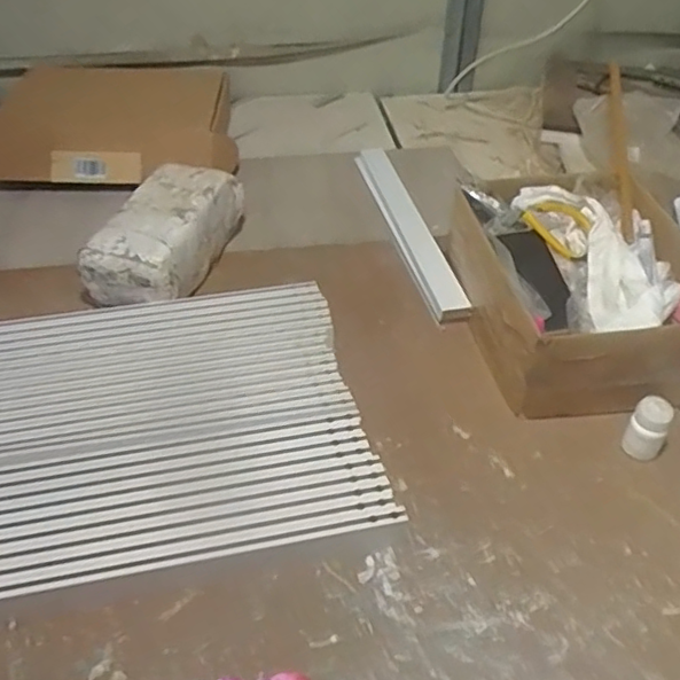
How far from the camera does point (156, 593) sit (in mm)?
618

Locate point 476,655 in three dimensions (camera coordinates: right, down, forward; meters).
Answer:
(0.114, 0.264, 0.582)

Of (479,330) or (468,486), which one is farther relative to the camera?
(479,330)

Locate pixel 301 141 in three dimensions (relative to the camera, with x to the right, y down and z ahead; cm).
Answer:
(-8.0, -40.5, 140.0)

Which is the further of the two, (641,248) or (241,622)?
(641,248)

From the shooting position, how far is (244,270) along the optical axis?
101.5cm

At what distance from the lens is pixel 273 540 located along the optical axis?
2.031 ft

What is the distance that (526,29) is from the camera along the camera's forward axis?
1385 millimetres

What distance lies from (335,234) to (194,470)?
0.556m

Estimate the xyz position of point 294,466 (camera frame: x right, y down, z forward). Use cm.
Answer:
(-4.5, 12.4, 68.1)

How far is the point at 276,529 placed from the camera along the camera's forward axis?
0.629 m

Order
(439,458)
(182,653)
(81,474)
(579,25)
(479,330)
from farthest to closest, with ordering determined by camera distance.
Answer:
(579,25)
(479,330)
(439,458)
(81,474)
(182,653)

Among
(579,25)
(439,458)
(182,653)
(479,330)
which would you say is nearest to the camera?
(182,653)

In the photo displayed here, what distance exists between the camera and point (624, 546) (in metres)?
0.660

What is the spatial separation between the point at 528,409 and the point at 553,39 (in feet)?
3.256

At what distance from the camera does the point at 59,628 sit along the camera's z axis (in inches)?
23.43

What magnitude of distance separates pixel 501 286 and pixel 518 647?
38.0cm

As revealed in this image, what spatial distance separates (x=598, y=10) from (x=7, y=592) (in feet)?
4.939

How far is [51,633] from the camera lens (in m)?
0.592

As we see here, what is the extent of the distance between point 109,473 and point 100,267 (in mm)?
309

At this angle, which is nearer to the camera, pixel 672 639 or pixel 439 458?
pixel 672 639

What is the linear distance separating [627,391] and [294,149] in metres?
0.872

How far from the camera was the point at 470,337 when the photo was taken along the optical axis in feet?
2.905
